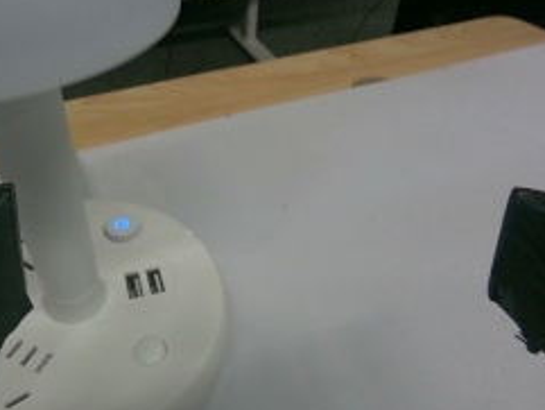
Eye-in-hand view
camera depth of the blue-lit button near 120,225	21.1 cm
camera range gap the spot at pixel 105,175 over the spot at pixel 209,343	10.2 cm
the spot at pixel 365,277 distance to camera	24.6 cm
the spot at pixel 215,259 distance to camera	24.5 cm
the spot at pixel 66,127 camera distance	13.3 cm
